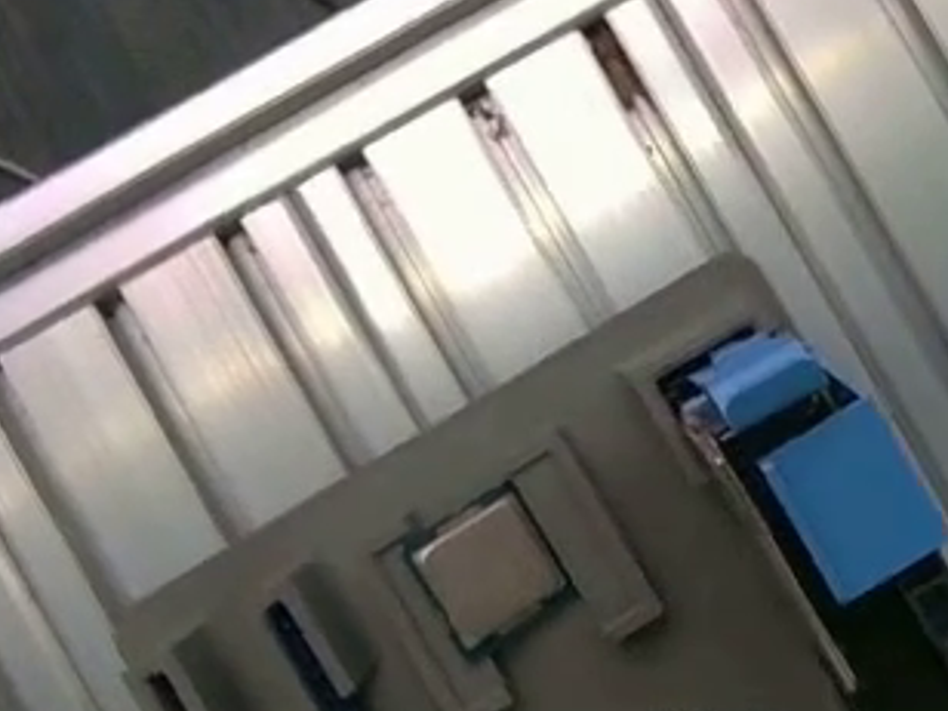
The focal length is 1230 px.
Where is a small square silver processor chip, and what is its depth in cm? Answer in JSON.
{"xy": [484, 567], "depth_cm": 32.8}
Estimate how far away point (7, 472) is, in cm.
34.5
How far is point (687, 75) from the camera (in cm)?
35.3
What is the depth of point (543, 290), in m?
0.349
